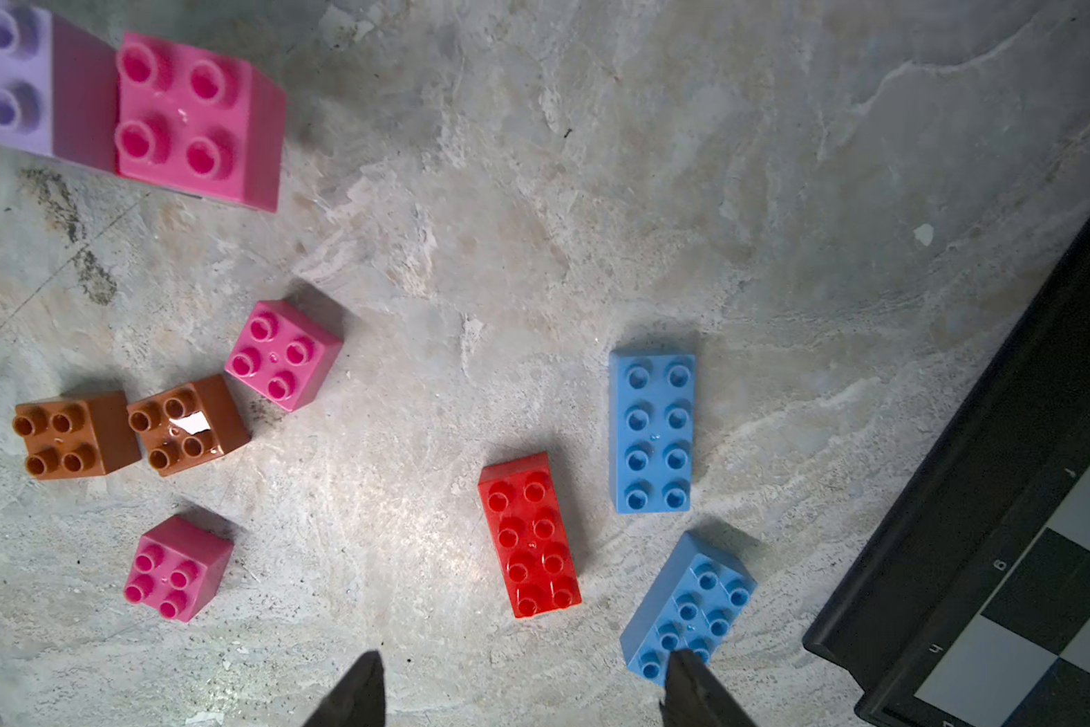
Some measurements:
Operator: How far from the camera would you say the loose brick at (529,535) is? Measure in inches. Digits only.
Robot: 8.0
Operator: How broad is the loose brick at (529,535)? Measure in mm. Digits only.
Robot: 31
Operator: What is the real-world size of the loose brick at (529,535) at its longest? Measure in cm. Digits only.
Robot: 6.7
